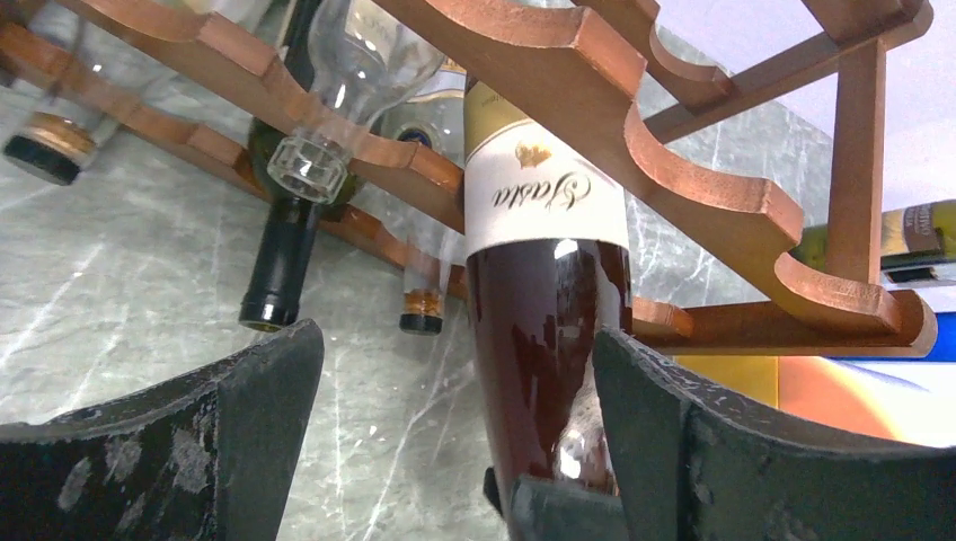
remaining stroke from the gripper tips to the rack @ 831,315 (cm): 4.8
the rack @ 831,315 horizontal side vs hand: right
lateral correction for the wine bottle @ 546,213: right
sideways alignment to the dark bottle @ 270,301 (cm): left 10.4
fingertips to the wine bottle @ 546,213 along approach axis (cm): 5.8
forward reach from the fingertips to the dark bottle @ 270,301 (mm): 69
